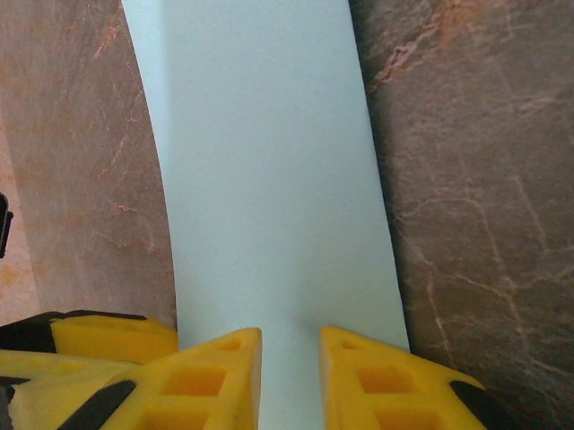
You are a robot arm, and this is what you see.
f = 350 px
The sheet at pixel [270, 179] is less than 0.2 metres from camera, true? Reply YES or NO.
YES.
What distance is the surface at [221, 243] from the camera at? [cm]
It's about 12.1 centimetres away.
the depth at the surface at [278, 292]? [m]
Its depth is about 0.104 metres.
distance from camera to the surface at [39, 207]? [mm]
Depth: 358 millimetres.
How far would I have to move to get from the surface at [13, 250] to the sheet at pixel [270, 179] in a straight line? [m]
I get 0.563 metres.
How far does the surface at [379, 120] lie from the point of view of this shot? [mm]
It's roughly 73 millimetres from the lens.
